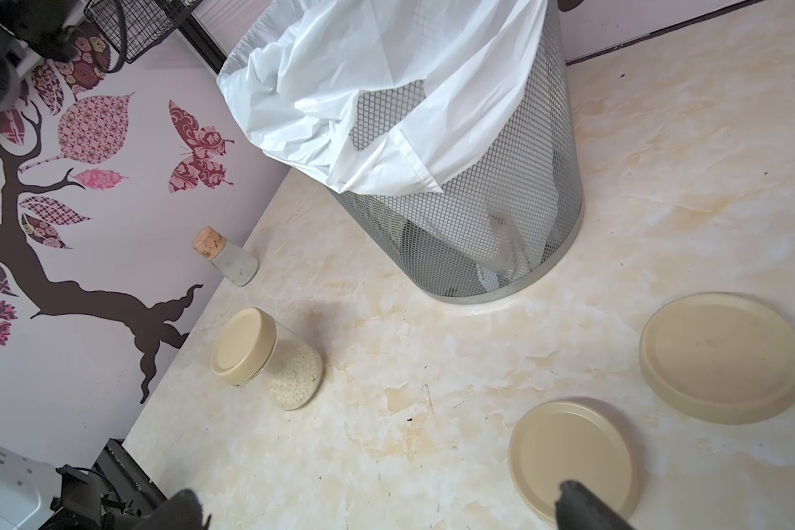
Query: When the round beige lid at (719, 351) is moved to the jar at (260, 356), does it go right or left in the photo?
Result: left
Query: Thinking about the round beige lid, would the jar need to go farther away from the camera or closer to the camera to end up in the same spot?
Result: closer
